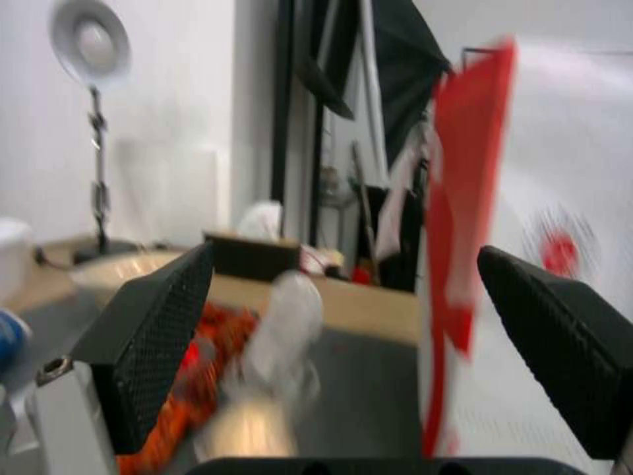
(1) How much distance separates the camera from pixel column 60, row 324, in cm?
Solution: Looks like 53.6cm.
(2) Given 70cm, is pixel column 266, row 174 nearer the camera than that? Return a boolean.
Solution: False
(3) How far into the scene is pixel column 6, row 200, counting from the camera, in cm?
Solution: 104.9cm or so.
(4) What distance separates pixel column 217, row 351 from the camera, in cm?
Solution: Close to 45.1cm.
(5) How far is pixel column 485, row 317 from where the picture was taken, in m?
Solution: It's roughly 0.217m from the lens.
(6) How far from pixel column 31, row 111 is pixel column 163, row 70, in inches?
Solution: roughly 18.8in
